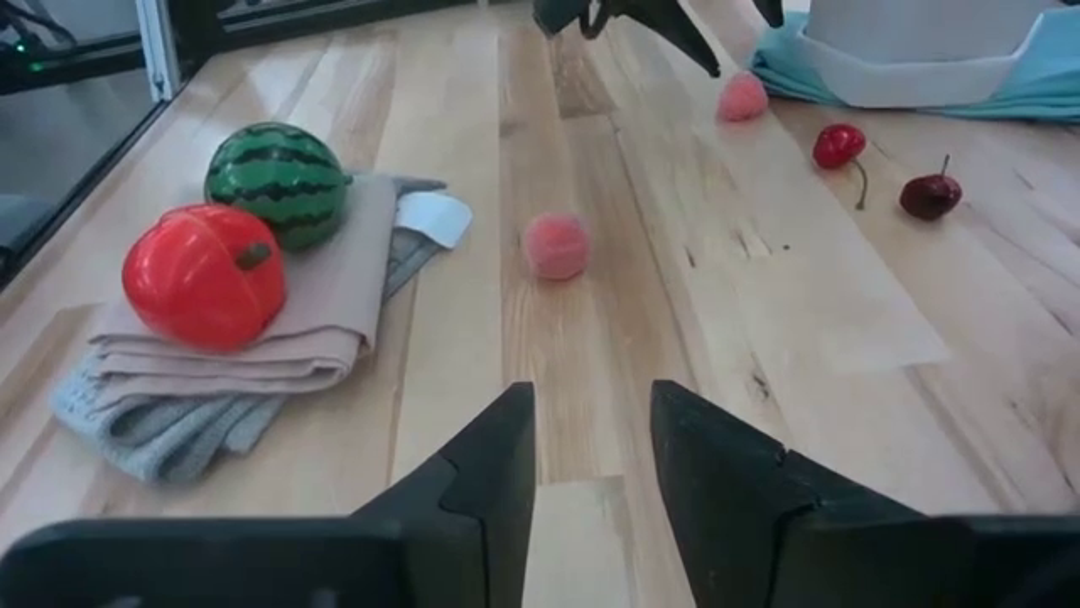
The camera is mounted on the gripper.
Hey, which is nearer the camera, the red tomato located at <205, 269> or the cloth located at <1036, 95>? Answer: The red tomato.
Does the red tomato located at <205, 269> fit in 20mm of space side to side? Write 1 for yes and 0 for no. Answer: 0
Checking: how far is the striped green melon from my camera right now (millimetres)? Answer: 240mm.
